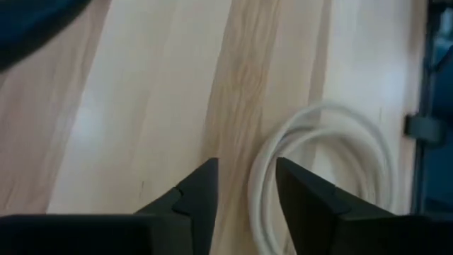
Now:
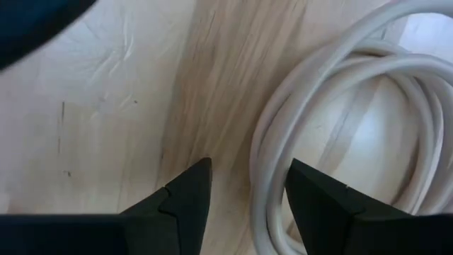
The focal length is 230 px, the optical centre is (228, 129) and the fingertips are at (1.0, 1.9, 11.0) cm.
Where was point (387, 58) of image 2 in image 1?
[313, 132]
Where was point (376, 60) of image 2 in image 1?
[308, 131]
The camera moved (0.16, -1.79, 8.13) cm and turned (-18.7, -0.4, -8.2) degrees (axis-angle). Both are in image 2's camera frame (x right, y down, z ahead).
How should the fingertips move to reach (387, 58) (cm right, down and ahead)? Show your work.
In image 1: (313, 132)
Lens distortion: small
Corrected for the turn = (313, 132) rotated by (18.7, 0.4, 8.2) degrees = (323, 68)
Shift in x = 323 - 387 = -64 px
Pixels from centre = 323 - 228 = 95 px
Depth = (focal length · move right - pixels from centre · move ahead) / shift = (230 · 0.16 - 95 · 8.13) / (-64) = (36.8 - 772.35) / (-64) = -735.55 / (-64) = 11.5 cm
Right of the camera ≈ 8.1 cm
Down from the camera ≈ -3.6 cm
Offset = (right, down, depth) - fingertips = (8.1, -3.6, 11.5) - (1.0, 1.9, 11.0) = (7.1, -5.5, 0.5) cm
Between the fingers? no
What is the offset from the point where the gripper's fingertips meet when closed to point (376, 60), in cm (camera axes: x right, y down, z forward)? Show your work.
In image 1: (308, 131)
Lens distortion: small
Corrected for the turn = (308, 131) rotated by (18.7, 0.4, 8.2) degrees = (318, 66)
Shift in x = 318 - 376 = -58 px
Pixels from centre = 318 - 228 = 90 px
Depth = (focal length · move right - pixels from centre · move ahead) / shift = (230 · 0.16 - 90 · 8.13) / (-58) = (36.8 - 731.7) / (-58) = -694.9 / (-58) = 12.0 cm
Right of the camera = (x - centre x) · depth / focal length = (376 - 228) · 12.0 / 230 = 7.7 cm
Down from the camera = (y - centre y) · depth / focal length = (60 - 129) · 12.0 / 230 = -3.6 cm
Offset = (right, down, depth) - fingertips = (7.7, -3.6, 12.0) - (1.0, 1.9, 11.0) = (6.7, -5.5, 1.0) cm
Between the fingers? no
